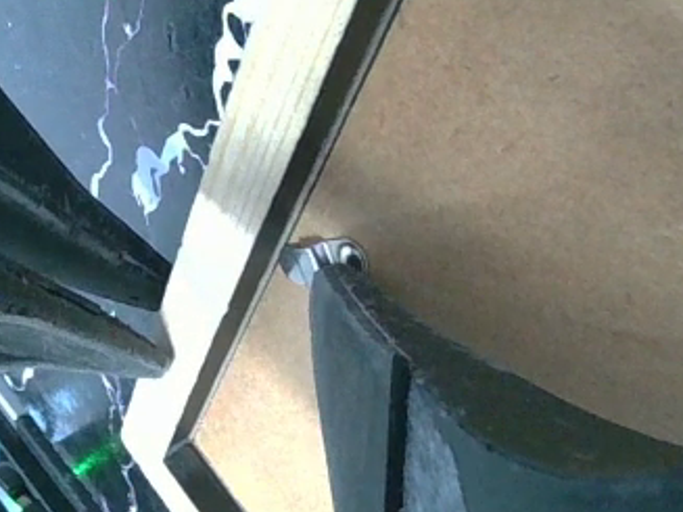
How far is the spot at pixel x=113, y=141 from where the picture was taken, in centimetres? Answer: 21.5 centimetres
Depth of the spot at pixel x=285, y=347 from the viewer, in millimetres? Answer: 177 millimetres
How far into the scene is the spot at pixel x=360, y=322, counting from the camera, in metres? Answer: 0.114 metres
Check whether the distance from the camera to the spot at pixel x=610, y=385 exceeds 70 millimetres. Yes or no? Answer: yes
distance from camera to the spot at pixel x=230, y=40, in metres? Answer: 0.164 metres
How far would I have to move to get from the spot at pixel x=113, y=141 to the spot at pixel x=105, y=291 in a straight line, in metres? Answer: 0.045 metres
